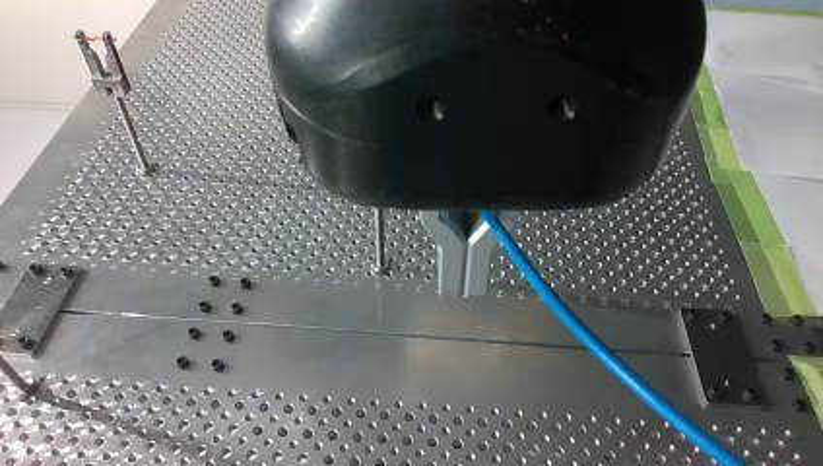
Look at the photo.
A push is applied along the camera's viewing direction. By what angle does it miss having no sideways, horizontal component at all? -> 43 degrees.
